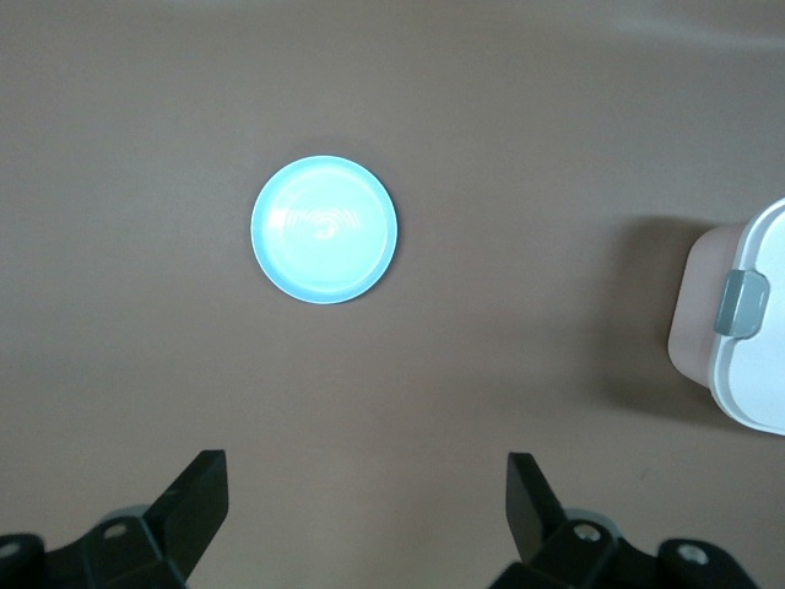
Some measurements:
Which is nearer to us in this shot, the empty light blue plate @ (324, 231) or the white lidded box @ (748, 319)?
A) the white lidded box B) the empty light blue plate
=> A)
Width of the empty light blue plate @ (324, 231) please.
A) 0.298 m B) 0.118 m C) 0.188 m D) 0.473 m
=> C)
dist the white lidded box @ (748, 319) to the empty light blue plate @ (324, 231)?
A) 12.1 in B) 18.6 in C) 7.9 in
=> B)
